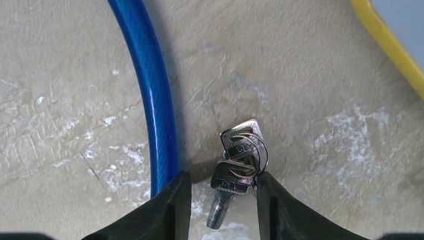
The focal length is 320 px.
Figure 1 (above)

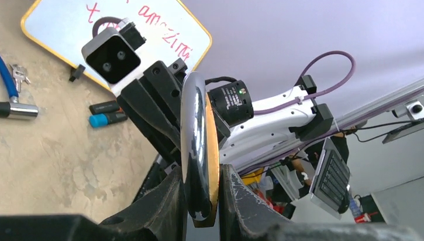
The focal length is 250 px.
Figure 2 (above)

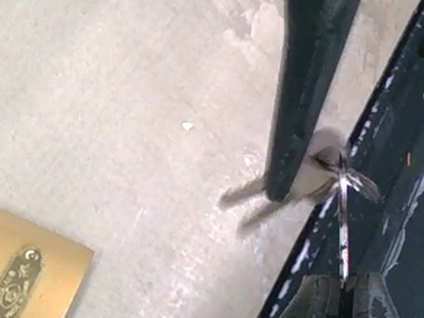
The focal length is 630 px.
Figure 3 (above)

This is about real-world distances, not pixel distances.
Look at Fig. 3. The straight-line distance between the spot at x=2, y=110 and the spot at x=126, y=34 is 0.080 m.
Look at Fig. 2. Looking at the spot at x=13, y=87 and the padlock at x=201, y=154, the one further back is the spot at x=13, y=87.
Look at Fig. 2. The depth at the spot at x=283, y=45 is 0.720 m.
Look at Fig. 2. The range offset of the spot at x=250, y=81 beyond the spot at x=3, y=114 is 0.401 m.
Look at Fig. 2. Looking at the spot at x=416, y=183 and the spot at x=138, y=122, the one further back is the spot at x=416, y=183.
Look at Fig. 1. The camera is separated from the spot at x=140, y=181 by 0.154 m.
